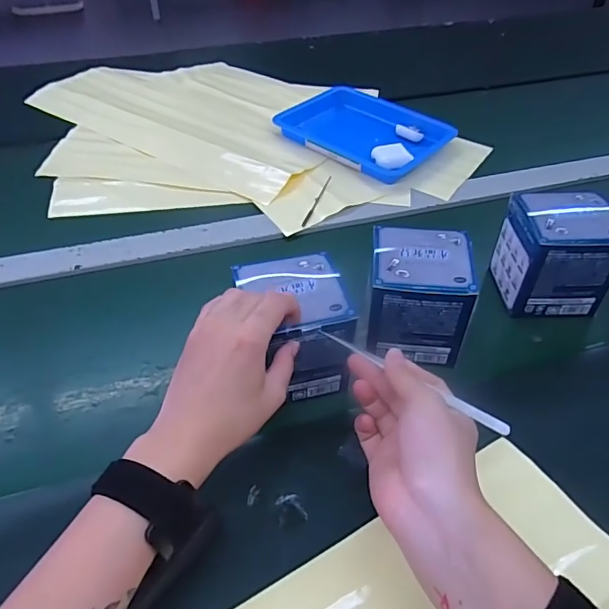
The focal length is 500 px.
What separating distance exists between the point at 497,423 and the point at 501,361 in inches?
7.01

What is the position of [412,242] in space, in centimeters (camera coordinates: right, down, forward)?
(9.0, -5.2, 41.7)

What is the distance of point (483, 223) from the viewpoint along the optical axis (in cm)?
58.5

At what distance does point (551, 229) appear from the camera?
0.431 meters

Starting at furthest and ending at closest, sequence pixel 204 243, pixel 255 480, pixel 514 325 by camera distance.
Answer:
pixel 204 243 > pixel 514 325 > pixel 255 480

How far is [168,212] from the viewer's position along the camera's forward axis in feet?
2.022

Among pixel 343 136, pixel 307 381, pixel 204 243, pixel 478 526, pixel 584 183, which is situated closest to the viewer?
pixel 478 526

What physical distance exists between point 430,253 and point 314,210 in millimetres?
223

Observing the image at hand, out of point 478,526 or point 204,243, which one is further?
point 204,243

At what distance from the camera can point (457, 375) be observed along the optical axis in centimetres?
47.9

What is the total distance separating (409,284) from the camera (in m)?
0.388

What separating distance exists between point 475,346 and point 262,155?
380mm

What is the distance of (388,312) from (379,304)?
10mm

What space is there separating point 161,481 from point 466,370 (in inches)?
12.56

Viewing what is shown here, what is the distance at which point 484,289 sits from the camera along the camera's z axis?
0.515 meters

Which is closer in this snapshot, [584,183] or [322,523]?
[322,523]

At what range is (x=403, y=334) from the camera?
418mm

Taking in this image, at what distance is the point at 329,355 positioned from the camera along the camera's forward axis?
0.395 m

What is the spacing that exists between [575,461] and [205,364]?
29.8cm

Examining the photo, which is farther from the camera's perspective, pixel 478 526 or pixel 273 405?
pixel 273 405

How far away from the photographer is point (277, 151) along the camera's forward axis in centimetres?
68.2

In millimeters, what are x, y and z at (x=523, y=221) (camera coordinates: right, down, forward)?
(200, -76, 454)

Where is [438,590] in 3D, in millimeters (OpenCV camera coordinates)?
(65, 139, 241)
